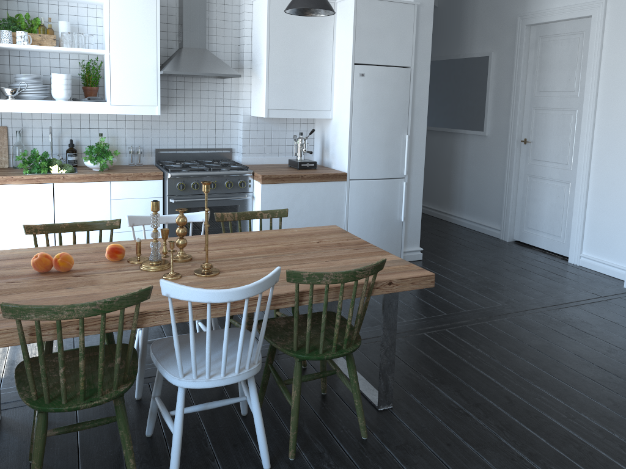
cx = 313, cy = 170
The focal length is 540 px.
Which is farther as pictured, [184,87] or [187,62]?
[184,87]

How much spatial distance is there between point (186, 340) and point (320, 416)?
2.50ft

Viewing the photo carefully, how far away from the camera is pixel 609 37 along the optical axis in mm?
4836

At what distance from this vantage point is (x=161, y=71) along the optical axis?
14.1 ft

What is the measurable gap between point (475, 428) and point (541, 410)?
41 cm

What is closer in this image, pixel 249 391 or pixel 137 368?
pixel 137 368

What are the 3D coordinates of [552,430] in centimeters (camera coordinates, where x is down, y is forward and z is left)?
(121, 250, -112)

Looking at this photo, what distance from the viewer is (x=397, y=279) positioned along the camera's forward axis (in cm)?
238

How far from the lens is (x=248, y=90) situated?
16.1 feet

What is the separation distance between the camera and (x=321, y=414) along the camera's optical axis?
8.43 ft

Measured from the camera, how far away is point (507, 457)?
2300mm

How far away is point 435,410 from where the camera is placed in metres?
2.64

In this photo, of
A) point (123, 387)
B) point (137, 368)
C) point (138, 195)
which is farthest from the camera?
point (138, 195)

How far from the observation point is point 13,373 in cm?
286

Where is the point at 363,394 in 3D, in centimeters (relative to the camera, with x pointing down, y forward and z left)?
(115, 275, -26)

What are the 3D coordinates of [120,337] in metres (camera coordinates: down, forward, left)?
(0.58, 1.85, 0.66)

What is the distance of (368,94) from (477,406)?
8.81 feet

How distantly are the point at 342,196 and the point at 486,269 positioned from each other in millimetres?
1529

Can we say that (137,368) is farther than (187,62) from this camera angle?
No

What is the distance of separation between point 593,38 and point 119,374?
484cm

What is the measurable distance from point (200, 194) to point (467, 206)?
3.61 m

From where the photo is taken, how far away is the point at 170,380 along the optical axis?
6.68ft

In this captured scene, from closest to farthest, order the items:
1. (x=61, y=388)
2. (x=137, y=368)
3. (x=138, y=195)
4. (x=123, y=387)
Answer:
(x=61, y=388) → (x=123, y=387) → (x=137, y=368) → (x=138, y=195)
